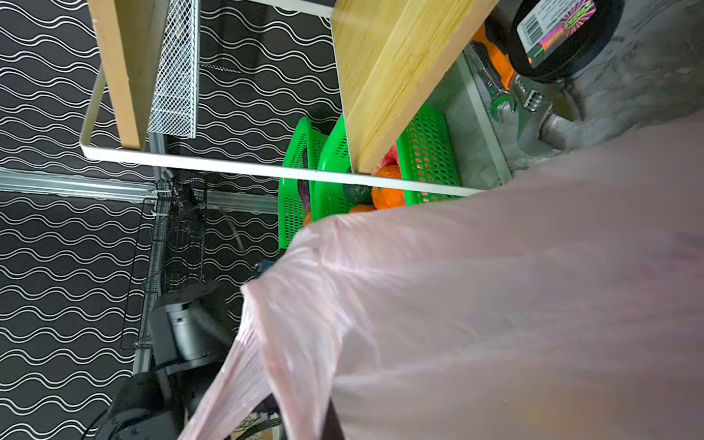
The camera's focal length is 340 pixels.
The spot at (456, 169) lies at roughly 409 mm from the camera.
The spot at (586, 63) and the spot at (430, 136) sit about 144 mm from each other.
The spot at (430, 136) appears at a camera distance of 394 mm.
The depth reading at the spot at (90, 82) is 568 mm.
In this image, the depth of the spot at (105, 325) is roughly 683 mm.
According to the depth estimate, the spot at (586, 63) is 287 mm from the camera.
